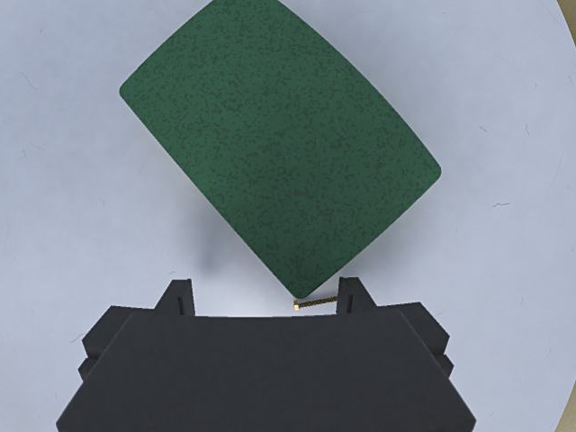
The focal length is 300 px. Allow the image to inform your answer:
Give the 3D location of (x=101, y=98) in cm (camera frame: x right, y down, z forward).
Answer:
(-9.6, -6.3, 12.7)

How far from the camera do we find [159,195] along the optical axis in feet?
0.429

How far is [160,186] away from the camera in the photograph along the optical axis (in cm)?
13.0

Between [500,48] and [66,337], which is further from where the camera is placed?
[66,337]

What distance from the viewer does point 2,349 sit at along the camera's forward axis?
0.145m

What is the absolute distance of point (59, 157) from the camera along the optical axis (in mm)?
130

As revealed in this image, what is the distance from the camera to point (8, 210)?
13.4 cm

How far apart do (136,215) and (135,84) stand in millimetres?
63

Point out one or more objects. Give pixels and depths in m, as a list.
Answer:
- sponge (281, 137): 0.102 m
- bolt (313, 302): 0.129 m

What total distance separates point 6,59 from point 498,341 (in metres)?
0.372

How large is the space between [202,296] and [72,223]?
3.30 inches

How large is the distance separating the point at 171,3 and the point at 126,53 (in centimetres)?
3.6

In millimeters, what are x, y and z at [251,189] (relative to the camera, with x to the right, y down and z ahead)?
(-13, -9, 104)

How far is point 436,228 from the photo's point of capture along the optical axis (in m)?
0.129

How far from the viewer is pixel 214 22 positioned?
0.098 m

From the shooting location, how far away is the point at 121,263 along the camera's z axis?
0.134m
